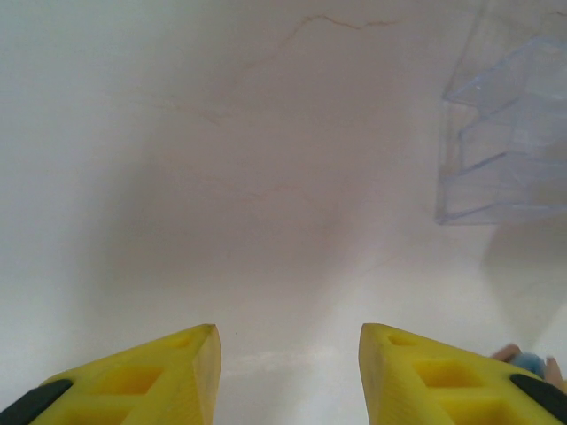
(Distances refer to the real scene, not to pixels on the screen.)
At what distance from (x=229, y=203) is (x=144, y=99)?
69 millimetres

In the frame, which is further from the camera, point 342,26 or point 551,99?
point 551,99

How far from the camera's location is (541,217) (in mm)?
318

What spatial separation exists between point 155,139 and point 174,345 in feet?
0.417

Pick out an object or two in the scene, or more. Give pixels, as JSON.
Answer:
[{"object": "clear plastic tiered box", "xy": [501, 133]}]

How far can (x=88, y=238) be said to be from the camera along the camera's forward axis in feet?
0.555

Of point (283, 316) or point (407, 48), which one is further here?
point (407, 48)

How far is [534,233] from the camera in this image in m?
0.315

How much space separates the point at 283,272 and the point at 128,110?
124 mm

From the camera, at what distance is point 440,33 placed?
0.252 m

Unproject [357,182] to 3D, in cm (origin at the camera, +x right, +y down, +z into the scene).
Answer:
(4.9, -1.9, 23.1)

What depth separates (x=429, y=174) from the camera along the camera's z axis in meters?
0.257

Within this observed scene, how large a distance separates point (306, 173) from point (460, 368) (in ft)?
0.517

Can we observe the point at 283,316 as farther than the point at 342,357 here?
No

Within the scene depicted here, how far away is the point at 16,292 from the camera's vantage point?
159 mm

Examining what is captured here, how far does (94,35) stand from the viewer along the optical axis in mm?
164

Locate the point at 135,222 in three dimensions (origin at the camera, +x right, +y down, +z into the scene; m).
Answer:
(-0.076, 0.005, 0.177)

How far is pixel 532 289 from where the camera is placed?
32.0 centimetres
